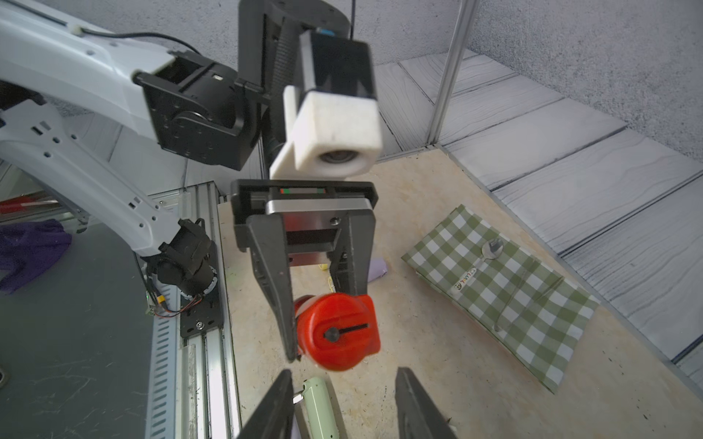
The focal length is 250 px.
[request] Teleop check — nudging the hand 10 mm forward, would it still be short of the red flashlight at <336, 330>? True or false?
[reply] True
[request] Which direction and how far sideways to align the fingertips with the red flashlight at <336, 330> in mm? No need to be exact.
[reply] 6 left
